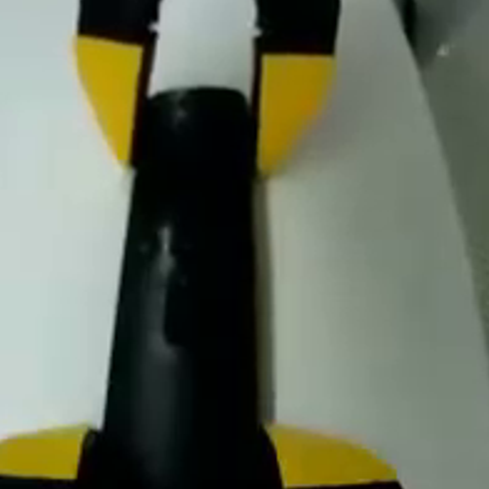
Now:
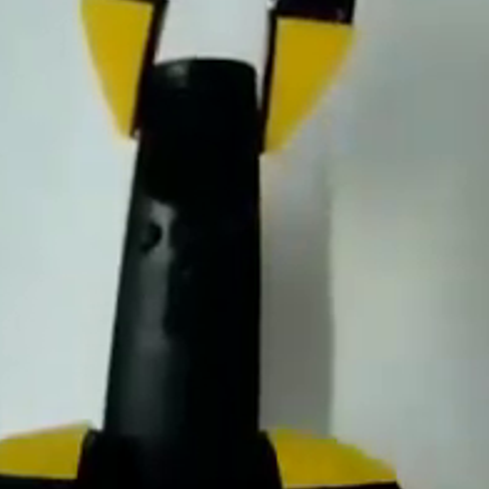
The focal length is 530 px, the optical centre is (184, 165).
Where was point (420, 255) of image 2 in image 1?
out of view
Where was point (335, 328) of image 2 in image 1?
out of view
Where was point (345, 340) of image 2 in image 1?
out of view
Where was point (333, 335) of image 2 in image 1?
out of view
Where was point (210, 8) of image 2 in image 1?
out of view
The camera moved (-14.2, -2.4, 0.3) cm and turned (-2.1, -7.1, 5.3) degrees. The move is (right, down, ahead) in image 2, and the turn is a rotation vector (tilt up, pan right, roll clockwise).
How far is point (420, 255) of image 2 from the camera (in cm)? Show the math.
Same point in image 1: out of view, so can't triangulate
Estimated depth ≈ 18.4 cm
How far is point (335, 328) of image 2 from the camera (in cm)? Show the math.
Same point in image 1: out of view, so can't triangulate
Estimated depth ≈ 17.4 cm
